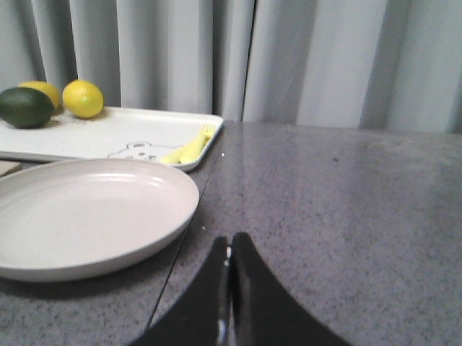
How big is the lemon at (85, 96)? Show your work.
Physical size ≈ 6.4 cm
Endpoints: (70, 111), (96, 86)
Size in pixels = √((96 − 70)² + (111 − 86)²) = 36 px
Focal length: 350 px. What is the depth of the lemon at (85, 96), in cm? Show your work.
Depth = focal length × physical size / size in pixels = 350 × 6.4 / 36 = 62.2 cm
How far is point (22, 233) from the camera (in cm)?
30.3
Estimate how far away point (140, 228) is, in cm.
31.5
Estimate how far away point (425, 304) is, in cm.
24.4
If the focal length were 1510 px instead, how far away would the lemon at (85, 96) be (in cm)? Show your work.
Depth = focal length × physical size / size in pixels = 1510 × 6.4 / 36 = 268.4 cm
